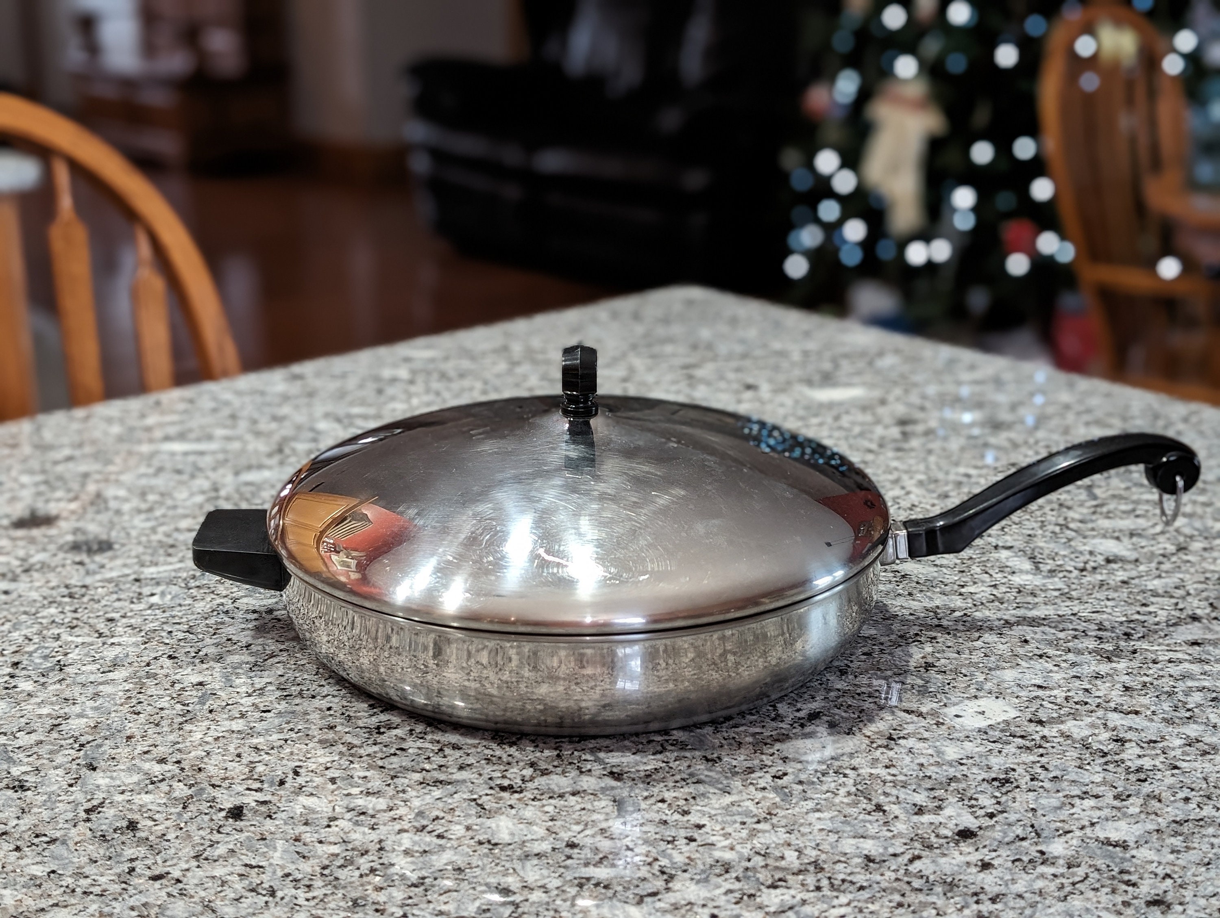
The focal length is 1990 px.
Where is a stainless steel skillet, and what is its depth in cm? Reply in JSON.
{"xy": [603, 557], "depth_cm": 95.5}
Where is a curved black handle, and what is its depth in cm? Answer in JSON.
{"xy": [1049, 480], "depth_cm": 105.5}
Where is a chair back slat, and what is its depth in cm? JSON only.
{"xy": [73, 290], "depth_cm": 180.3}
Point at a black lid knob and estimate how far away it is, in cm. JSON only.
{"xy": [580, 382], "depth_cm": 106.0}
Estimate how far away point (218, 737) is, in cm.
99.3
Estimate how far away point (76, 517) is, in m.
1.27
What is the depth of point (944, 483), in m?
1.33
